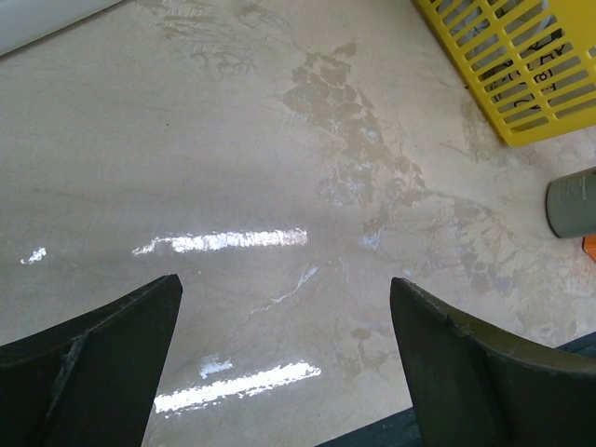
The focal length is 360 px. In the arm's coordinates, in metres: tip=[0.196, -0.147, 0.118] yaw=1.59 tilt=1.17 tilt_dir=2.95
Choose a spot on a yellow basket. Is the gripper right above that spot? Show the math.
Yellow basket: pixel (522, 53)
Where the gripper would land: (218, 303)
Offset right in the image ≈ 0.278 m
Offset up in the image ≈ 0.255 m
Image right, in the arm's axes = (cos(yaw), sin(yaw)) = (cos(1.59), sin(1.59)) = (-0.019, 1.000)
Image up, in the arm's axes = (-sin(yaw), cos(yaw)) = (-1.000, -0.019)
Move = offset right × image right + offset up × image up = 0.278 × (-0.019, 1.000) + 0.255 × (-1.000, -0.019) = (-0.260, 0.273) m
New position = tip + move = (0.196, -0.147) + (-0.260, 0.273) = (-0.064, 0.126) m
Length of the move = √((-0.260)² + 0.273²) = 0.377 m
Lined up (within 0.02 m)? 0.377 ≥ 0.02, so no
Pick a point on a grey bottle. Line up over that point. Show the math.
Grey bottle: pixel (570, 193)
Where the gripper would land: (218, 303)
Offset right in the image ≈ 0.402 m
Offset up in the image ≈ 0.137 m
Image right, in the arm's axes = (cos(yaw), sin(yaw)) = (cos(1.59), sin(1.59)) = (-0.019, 1.000)
Image up, in the arm's axes = (-sin(yaw), cos(yaw)) = (-1.000, -0.019)
Move = offset right × image right + offset up × image up = 0.402 × (-0.019, 1.000) + 0.137 × (-1.000, -0.019) = (-0.145, 0.399) m
New position = tip + move = (0.196, -0.147) + (-0.145, 0.399) = (0.051, 0.252) m
Length of the move = √((-0.145)² + 0.399²) = 0.425 m
Lined up to begin with (within 0.02 m)? 0.425 ≥ 0.02, so no
